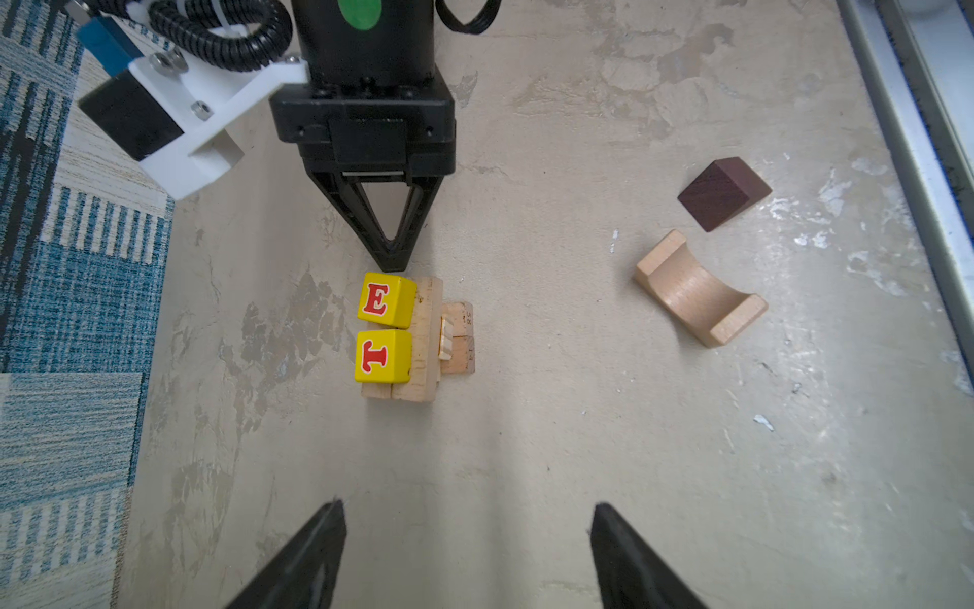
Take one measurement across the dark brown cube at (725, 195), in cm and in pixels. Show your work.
Physical span ≈ 3.1 cm
Edges: (704, 170), (740, 212)
Apparent span = √((740 − 704)² + (212 − 170)²) = 55 px
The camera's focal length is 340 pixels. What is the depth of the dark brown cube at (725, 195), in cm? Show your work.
Depth = focal length × physical span / apparent span = 340 × 3.1 / 55 = 19.2 cm
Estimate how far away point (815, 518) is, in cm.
17.3
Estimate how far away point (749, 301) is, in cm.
17.7
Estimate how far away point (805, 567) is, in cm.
17.1
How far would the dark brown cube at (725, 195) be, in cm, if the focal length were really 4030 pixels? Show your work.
Depth = focal length × physical span / apparent span = 4030 × 3.1 / 55 = 227.1 cm
